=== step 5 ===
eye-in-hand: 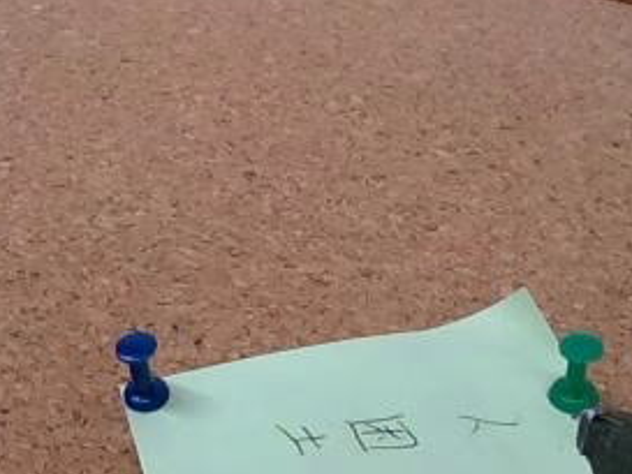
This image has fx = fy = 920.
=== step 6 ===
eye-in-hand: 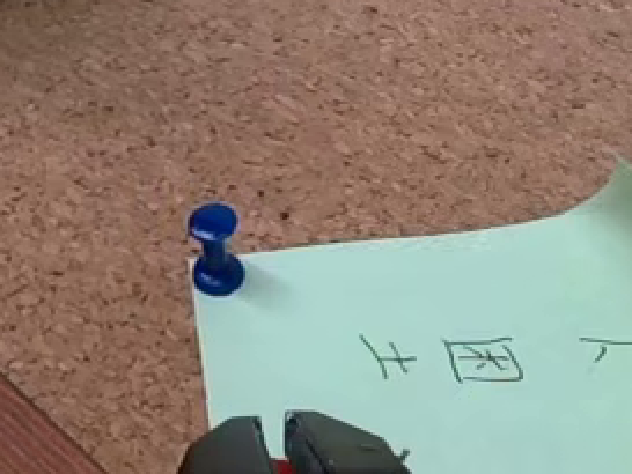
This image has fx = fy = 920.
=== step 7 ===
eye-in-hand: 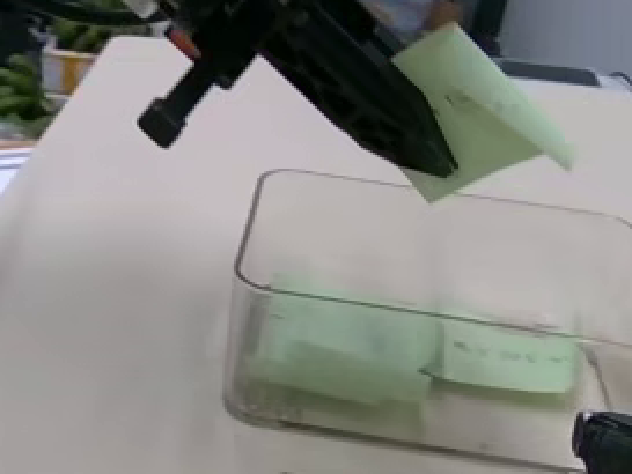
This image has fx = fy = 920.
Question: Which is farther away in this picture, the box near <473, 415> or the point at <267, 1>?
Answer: The box near <473, 415>.

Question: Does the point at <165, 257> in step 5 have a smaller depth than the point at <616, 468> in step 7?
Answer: Nope.

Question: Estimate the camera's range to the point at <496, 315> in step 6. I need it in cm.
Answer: 13.3 cm.

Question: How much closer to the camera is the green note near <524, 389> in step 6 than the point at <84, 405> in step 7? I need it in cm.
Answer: 19.2 cm.

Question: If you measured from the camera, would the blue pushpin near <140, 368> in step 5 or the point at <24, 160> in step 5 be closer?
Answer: The blue pushpin near <140, 368> in step 5.

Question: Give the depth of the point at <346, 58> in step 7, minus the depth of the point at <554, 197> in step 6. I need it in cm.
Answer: 12.8 cm.

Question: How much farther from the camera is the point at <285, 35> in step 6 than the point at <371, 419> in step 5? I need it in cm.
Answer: 2.9 cm.

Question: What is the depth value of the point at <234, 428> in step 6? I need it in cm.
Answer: 9.6 cm.

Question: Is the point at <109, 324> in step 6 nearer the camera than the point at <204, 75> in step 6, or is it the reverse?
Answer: The point at <109, 324> in step 6.

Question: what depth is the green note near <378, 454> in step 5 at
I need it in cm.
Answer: 14.0 cm.

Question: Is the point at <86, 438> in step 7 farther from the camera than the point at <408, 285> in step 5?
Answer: Yep.

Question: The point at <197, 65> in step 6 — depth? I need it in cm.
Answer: 16.6 cm.

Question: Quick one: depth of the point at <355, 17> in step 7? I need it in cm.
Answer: 28.9 cm.

